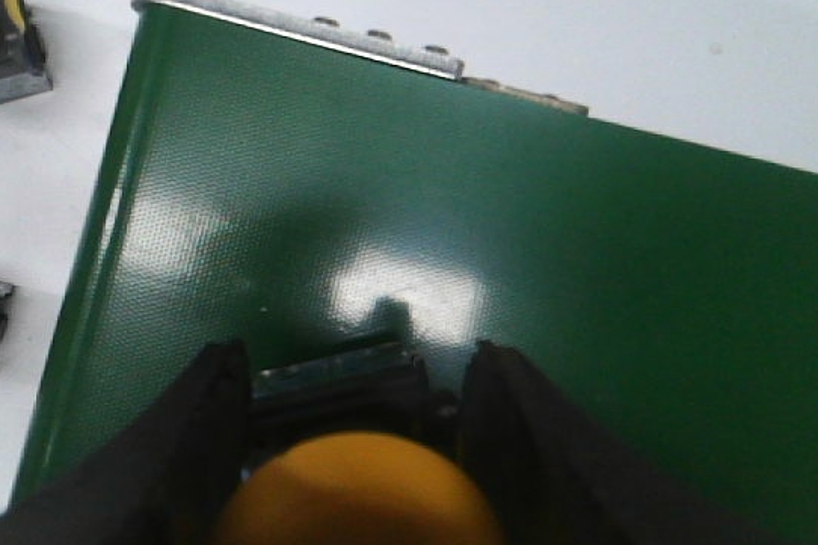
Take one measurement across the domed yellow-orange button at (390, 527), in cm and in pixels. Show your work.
Actual span ≈ 3.8 cm
Edge pixels: (216, 527), (498, 527)
Span in pixels = 498 - 216 = 282 px
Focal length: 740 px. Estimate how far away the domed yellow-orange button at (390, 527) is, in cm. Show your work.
Depth = focal length · actual span / span in pixels = 740 · 3.8 / 282 = 10.0 cm
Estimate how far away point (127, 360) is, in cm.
17.1
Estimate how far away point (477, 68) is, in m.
0.250
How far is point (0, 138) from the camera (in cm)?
23.7
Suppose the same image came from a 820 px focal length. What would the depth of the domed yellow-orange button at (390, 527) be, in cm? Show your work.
Depth = focal length · actual span / span in pixels = 820 · 3.8 / 282 = 11.0 cm
